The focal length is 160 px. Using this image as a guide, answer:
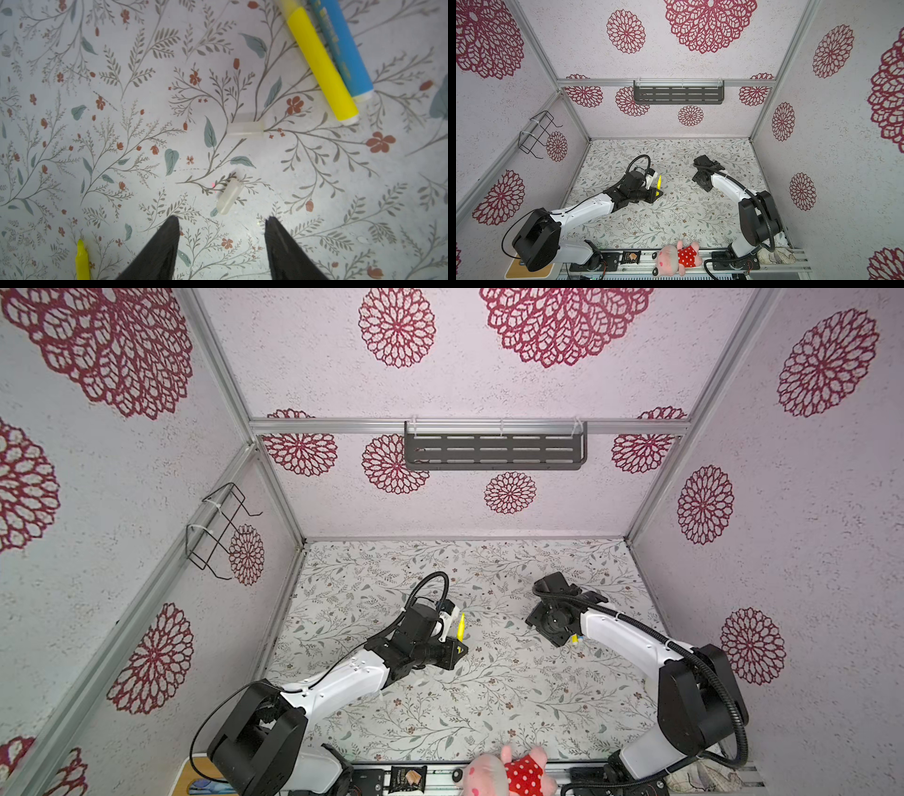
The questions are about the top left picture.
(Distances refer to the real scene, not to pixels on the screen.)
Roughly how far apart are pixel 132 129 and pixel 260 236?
0.659 feet

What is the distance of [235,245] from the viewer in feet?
0.61

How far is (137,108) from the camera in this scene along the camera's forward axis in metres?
0.20

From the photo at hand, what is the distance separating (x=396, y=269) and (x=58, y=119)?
45.3cm

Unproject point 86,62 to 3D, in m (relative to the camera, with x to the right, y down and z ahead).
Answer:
(-0.185, -0.095, 0.214)

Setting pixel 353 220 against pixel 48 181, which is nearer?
pixel 353 220

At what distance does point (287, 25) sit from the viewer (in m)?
0.14

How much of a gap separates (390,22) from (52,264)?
57.6cm

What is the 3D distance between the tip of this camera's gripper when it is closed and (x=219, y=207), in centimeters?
8.9

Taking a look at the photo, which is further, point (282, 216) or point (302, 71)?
point (282, 216)

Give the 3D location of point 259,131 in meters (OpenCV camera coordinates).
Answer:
(0.037, -0.005, 0.157)

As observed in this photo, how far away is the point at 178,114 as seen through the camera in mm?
186

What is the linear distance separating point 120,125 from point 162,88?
0.259ft

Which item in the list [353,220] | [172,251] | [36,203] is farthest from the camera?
[36,203]

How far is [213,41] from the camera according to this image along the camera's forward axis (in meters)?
0.16

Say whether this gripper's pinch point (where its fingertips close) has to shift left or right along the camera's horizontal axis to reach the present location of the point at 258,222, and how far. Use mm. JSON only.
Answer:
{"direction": "right", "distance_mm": 40}

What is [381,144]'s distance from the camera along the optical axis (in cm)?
13.7

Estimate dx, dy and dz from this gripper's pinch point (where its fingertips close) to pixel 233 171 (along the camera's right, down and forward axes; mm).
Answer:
(13, -14, 81)

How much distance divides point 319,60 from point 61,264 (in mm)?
496

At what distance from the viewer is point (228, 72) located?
16.3cm

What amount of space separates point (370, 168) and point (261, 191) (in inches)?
3.94

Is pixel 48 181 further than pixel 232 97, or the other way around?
pixel 48 181

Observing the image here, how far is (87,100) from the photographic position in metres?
0.22

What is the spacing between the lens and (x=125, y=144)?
213 mm

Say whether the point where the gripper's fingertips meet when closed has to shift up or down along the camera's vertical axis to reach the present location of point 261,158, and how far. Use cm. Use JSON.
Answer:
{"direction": "up", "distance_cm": 2.9}

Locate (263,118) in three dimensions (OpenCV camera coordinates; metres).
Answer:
(0.042, -0.018, 0.160)

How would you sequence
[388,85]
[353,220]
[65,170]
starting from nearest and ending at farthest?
[388,85] → [353,220] → [65,170]
